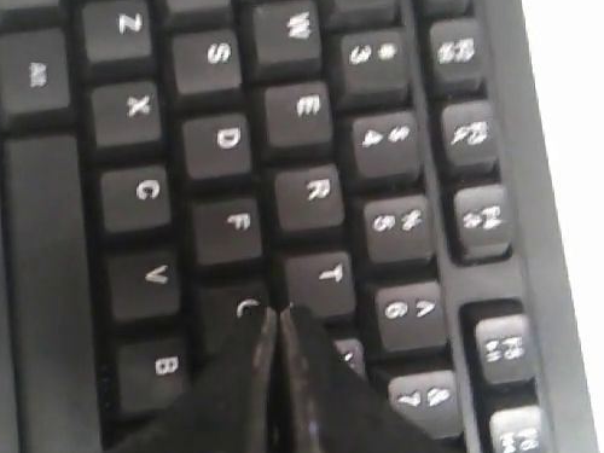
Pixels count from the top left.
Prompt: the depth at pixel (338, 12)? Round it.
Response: Around 0.14 m.

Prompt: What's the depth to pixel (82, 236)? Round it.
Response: Somewhere near 0.13 m.

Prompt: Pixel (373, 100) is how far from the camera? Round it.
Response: That's 0.14 m.

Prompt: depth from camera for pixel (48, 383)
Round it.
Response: Estimated at 0.12 m.

